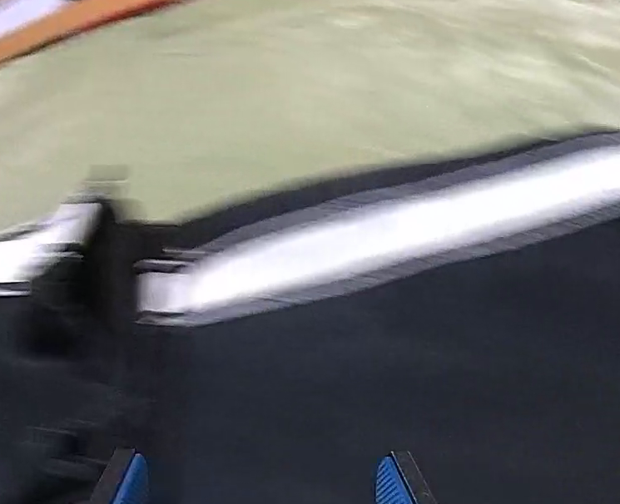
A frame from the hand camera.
Question: The spot at pixel column 292, row 397 is it farther from camera than the spot at pixel column 7, row 55? Reply YES or NO.
Answer: NO

Question: Estimate the camera's range to the spot at pixel column 495, row 198. In cm, please. Leave out the unit.
Answer: 24.8

Question: When you look at this picture and think about how far things are from the camera, which would you say is nearer, the spot at pixel column 520, row 200 or the spot at pixel column 277, row 451?
Answer: spot at pixel column 277, row 451

Question: Depth reading at the spot at pixel column 100, row 73? In cm, please. Leave out the unit.
Answer: 73.5

Question: What distance is the spot at pixel column 607, row 409 from the camera at? In cm, please. Leave out the unit.
Answer: 16.9

Question: Distance of the spot at pixel column 277, row 451 relative to the spot at pixel column 100, row 73? In cm, please. Leave out the unit.
Answer: 73.2

Question: How far apart, point to point, are the spot at pixel column 607, row 409 and the spot at pixel column 520, row 200? In cm, please. Leave out the unit.
Answer: 11.3

